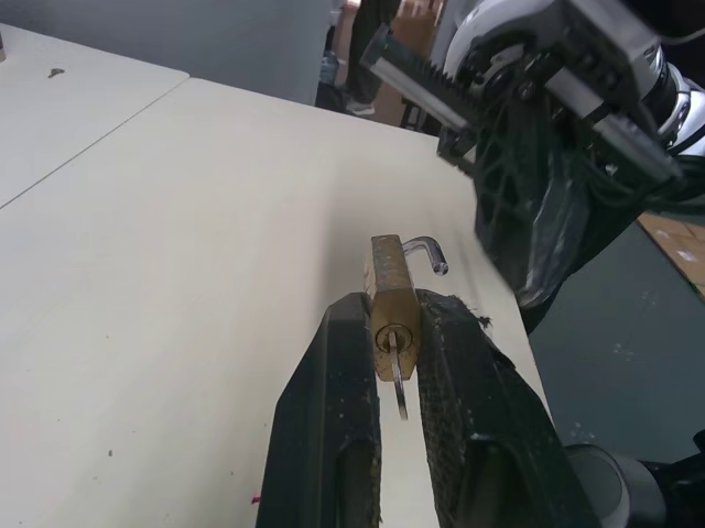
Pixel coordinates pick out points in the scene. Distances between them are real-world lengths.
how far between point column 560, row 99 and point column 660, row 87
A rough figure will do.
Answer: 19 centimetres
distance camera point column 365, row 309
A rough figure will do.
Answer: 9 centimetres
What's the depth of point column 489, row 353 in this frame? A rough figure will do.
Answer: 7 centimetres
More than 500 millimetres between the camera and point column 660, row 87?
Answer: no
